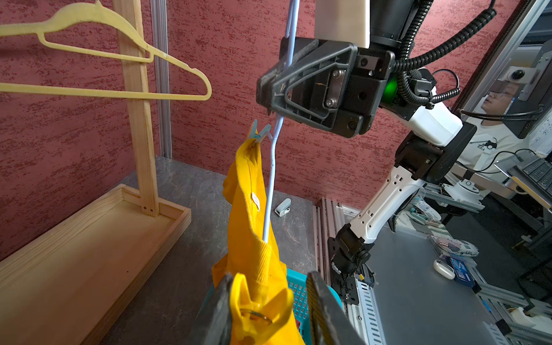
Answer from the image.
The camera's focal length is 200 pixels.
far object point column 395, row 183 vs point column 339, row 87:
Point column 395, row 183.
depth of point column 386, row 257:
0.707 m.
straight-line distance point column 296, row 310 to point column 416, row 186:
0.379 m.
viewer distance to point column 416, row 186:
0.454 m.
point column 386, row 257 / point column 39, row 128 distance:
1.011 m.
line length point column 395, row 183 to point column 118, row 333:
0.643 m.
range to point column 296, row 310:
0.467 m.
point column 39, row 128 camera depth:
0.413 m.
